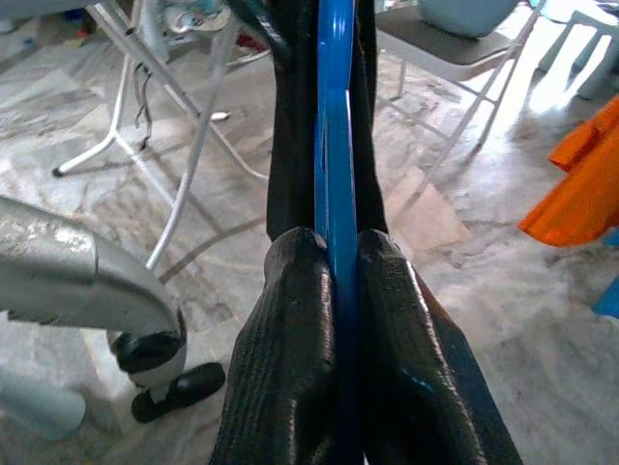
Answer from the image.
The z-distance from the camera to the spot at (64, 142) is 125.6 centimeters.
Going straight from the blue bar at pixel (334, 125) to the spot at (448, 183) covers 119.9 centimeters.
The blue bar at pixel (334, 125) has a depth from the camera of 9.5 centimeters.
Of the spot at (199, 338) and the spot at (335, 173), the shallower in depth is the spot at (335, 173).
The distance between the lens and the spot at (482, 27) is 100.1 centimeters.
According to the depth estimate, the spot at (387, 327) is 6.1 centimeters from the camera.
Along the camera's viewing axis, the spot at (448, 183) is 121.1 centimeters out.
